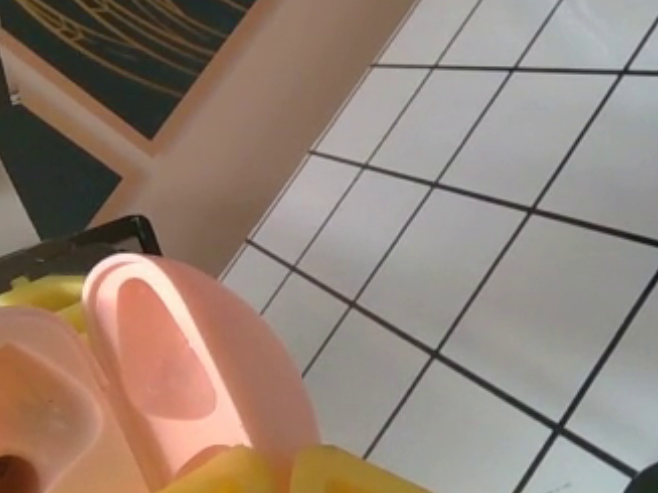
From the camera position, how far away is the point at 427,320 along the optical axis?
1.580 ft

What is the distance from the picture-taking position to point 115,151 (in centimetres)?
72.4

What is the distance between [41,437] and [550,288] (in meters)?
0.361

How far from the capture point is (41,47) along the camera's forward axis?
0.676m

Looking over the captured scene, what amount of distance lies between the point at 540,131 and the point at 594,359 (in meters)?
0.176

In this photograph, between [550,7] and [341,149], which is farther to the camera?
[341,149]

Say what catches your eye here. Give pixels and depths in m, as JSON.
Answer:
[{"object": "open charging case", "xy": [61, 417], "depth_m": 0.098}]

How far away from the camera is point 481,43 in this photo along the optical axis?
62.0 cm

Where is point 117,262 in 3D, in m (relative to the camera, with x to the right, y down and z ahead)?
(-0.027, 0.002, 0.099)

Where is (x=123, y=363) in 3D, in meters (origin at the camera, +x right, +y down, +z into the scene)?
(-0.026, 0.015, 0.101)

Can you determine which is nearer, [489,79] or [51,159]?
[489,79]

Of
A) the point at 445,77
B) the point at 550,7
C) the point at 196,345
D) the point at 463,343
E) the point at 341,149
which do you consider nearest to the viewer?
the point at 196,345

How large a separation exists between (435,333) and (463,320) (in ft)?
0.066

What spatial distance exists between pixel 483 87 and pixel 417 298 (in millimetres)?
176

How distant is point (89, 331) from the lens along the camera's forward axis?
0.103 m

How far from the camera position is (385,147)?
0.638 meters

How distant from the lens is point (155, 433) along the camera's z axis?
10.0 cm

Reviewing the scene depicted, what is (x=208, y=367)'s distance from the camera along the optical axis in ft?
0.304
